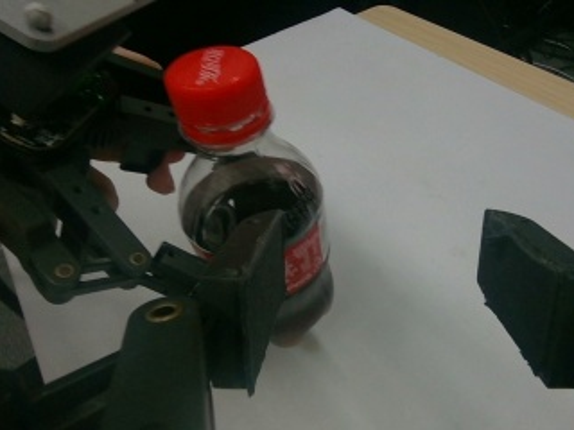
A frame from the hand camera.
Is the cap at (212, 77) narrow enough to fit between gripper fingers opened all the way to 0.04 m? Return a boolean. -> true
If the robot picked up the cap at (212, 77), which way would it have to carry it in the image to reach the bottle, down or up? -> down
